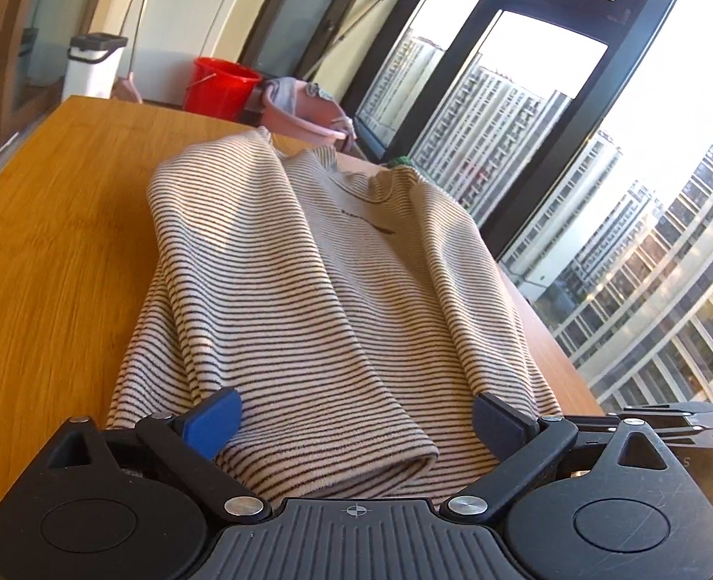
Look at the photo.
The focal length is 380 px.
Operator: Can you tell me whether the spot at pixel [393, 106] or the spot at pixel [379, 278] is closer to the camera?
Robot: The spot at pixel [379, 278]
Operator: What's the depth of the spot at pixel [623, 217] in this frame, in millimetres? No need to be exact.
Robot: Approx. 786 millimetres
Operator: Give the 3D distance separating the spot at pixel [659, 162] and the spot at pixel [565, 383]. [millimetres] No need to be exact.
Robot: Approx. 798 millimetres
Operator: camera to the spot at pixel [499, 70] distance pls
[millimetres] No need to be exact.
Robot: Approx. 1126 millimetres
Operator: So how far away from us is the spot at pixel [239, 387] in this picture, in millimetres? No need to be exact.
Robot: Approx. 134 millimetres
